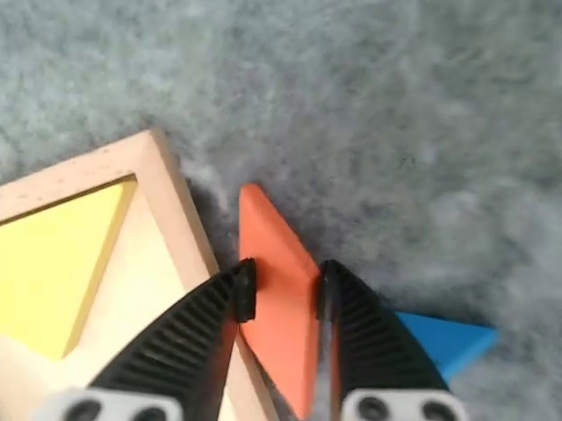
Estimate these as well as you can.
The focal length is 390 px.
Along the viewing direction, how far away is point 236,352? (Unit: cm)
12.8 centimeters
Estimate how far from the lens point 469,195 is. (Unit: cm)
11.4 centimeters
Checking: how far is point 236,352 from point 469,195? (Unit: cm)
8.6 centimeters
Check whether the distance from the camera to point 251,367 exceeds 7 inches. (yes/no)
No
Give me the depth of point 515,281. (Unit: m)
0.119 meters
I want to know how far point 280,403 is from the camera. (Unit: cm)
14.2 centimeters
